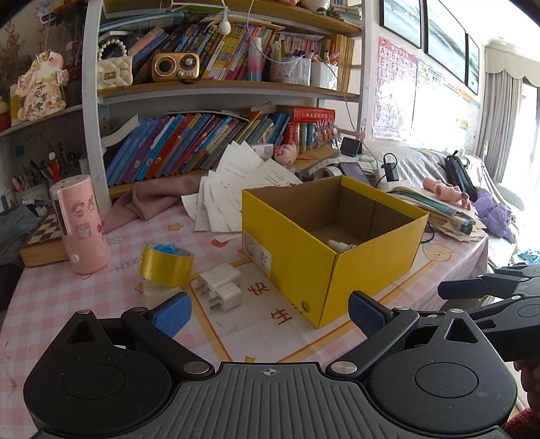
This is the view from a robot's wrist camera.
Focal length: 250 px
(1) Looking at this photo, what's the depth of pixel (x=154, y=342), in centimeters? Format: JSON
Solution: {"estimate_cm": 7.0}
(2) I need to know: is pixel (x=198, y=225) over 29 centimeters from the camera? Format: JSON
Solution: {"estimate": true}
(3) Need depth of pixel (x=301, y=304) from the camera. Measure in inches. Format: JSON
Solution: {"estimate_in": 13.0}
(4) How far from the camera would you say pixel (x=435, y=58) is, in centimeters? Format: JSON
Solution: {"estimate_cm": 134.4}
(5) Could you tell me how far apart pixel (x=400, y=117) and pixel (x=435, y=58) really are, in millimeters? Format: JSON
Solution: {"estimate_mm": 767}
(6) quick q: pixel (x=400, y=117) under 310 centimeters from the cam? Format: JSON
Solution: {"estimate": true}
